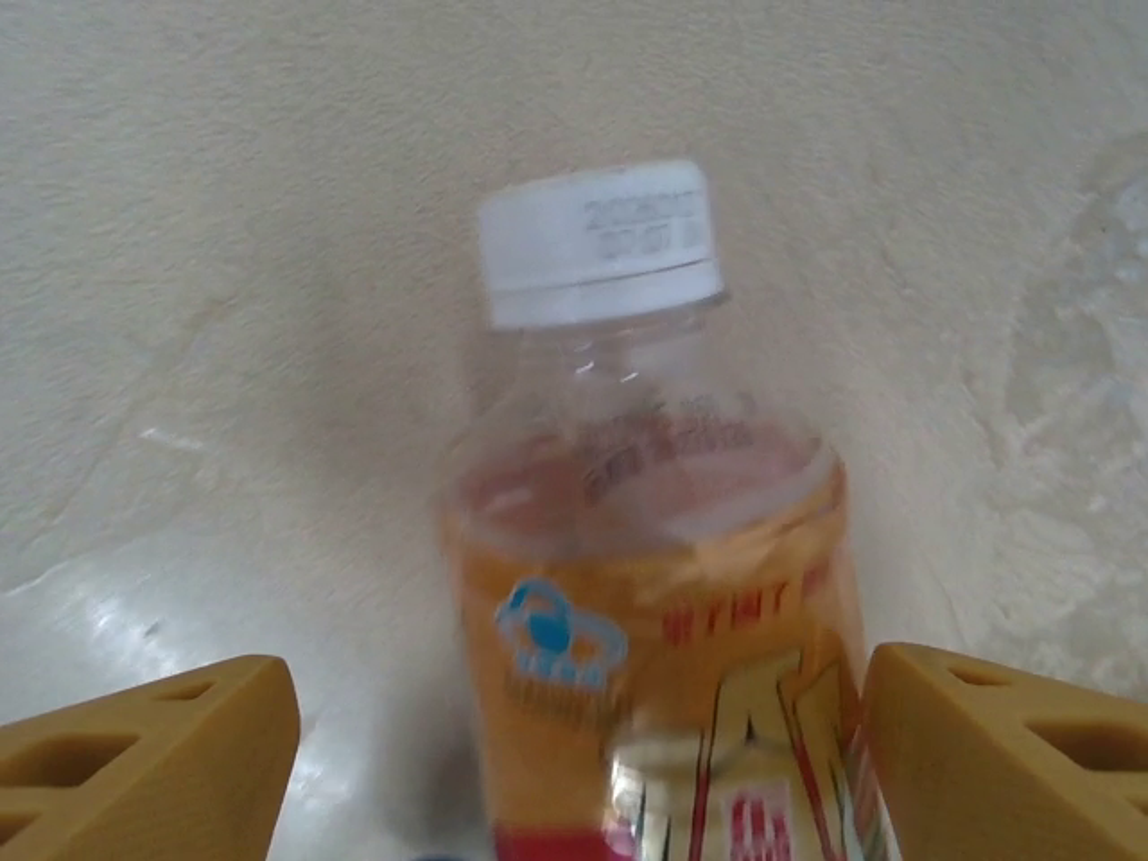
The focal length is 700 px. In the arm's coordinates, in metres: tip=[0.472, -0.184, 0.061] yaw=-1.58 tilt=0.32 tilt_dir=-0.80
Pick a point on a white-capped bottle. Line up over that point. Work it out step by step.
White-capped bottle: pixel (646, 594)
Spot straight below the gripper: (572, 681)
Offset right in the image ≈ 0.004 m
Offset up in the image ≈ 0.021 m
Image right, in the arm's axes = (cos(yaw), sin(yaw)) = (cos(-1.58), sin(-1.58)) = (-0.009, -1.000)
Image up, in the arm's axes = (-sin(yaw), cos(yaw)) = (1.000, -0.009)
Move = offset right * image right + offset up * image up = 0.004 * (-0.009, -1.000) + 0.021 * (1.000, -0.009) = (0.021, -0.004) m
New position = tip + move = (0.472, -0.184) + (0.021, -0.004) = (0.493, -0.188) m
Distance to move = sqrt(0.021^2 + (-0.004)^2) = 0.021 m
Lined up already (within 0.02 m)? 0.021 >= 0.02, so no
